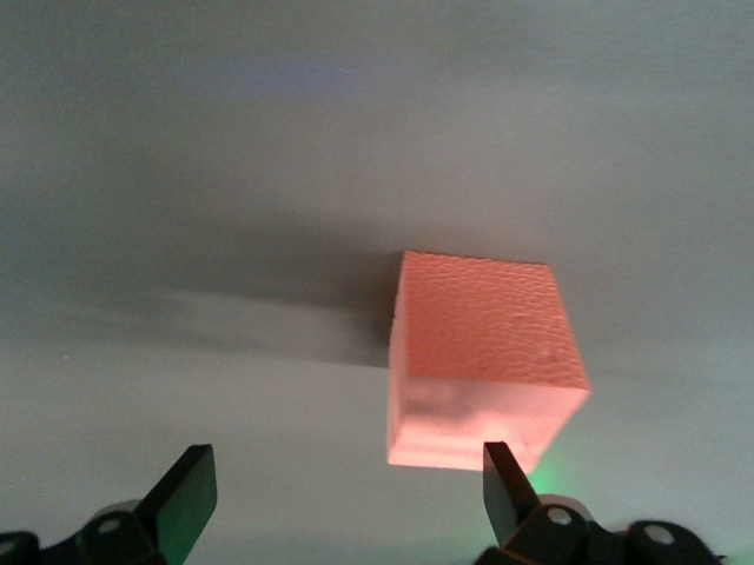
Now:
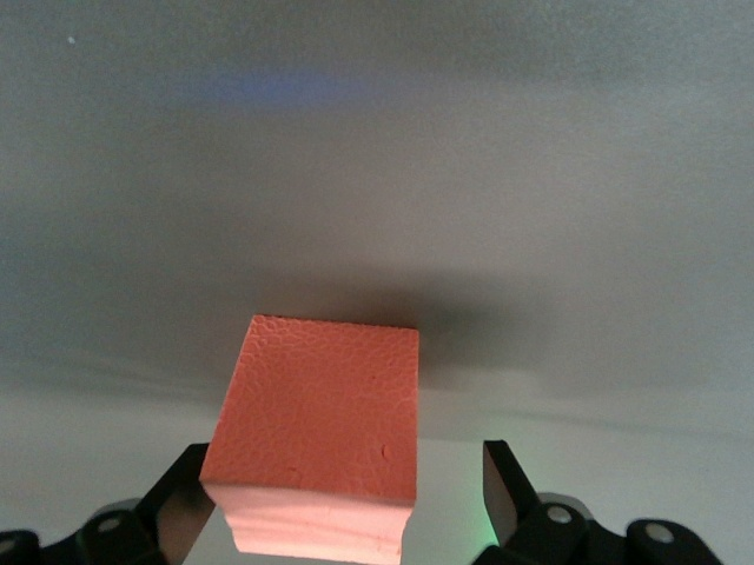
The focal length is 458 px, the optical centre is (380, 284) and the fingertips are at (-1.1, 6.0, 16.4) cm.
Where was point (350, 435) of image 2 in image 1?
[520, 344]
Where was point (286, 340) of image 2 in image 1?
[441, 271]
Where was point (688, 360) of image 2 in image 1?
out of view
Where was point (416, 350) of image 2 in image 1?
[552, 280]
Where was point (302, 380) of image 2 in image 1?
[465, 302]
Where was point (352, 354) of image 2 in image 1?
[501, 283]
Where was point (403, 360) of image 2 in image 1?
[544, 288]
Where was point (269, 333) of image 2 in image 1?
[424, 265]
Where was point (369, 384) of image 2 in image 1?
[522, 306]
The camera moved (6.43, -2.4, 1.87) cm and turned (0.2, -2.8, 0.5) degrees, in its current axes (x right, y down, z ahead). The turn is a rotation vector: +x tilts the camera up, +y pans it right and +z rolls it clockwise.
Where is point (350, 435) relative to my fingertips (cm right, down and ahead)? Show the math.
In image 1: (520, 344)
Lens distortion: small
Without the rotation = (520, 344) rotated by (-0.2, 2.8, -0.5) degrees = (545, 345)
Parallax in x = 545 − 350 = 195 px
Pixels from centre = 545 − 380 = 165 px
Depth = (focal length × move right − pixels from centre × move ahead) ÷ parallax = (458 × 6.43 − 165 × 1.87) ÷ 195 = (2944.94 − 308.55) ÷ 195 = 2636.39 ÷ 195 = 13.5 cm
Right of the camera = (x − centre x) × depth ÷ focal length = (350 − 380) × 13.5 ÷ 458 = -0.9 cm
Down from the camera = (y − centre y) × depth ÷ focal length = (435 − 284) × 13.5 ÷ 458 = 4.5 cm
From the fingertips = (right, down, depth) − fingertips = (-0.9, 4.5, 13.5) − (-1.1, 6.0, 16.4) = (0.2, -1.5, -2.9) cm
Between the fingers? maybe
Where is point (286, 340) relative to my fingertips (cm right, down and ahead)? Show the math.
In image 1: (441, 271)
Lens distortion: small
Without the rotation = (441, 271) rotated by (-0.2, 2.8, -0.5) degrees = (464, 272)
Parallax in x = 464 − 286 = 178 px
Pixels from centre = 464 − 380 = 84 px
Depth = (focal length × move right − pixels from centre × move ahead) ÷ parallax = (458 × 6.43 − 84 × 1.87) ÷ 178 = (2944.94 − 157.08) ÷ 178 = 2787.86 ÷ 178 = 15.7 cm
Right of the camera = (x − centre x) × depth ÷ focal length = (286 − 380) × 15.7 ÷ 458 = -3.2 cm
Down from the camera = (y − centre y) × depth ÷ focal length = (340 − 284) × 15.7 ÷ 458 = 1.9 cm
From the fingertips = (right, down, depth) − fingertips = (-3.2, 1.9, 15.7) − (-1.1, 6.0, 16.4) = (-2.1, -4.1, -0.7) cm
Between the fingers? no
